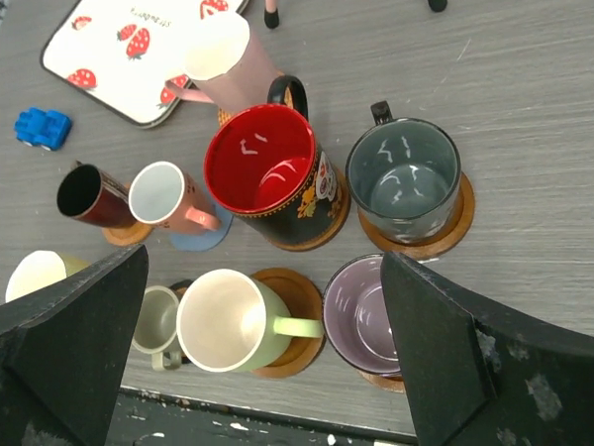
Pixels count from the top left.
est. length of the blue toy car:
9.2 cm
the blue coaster distance from lens:
51.1 cm
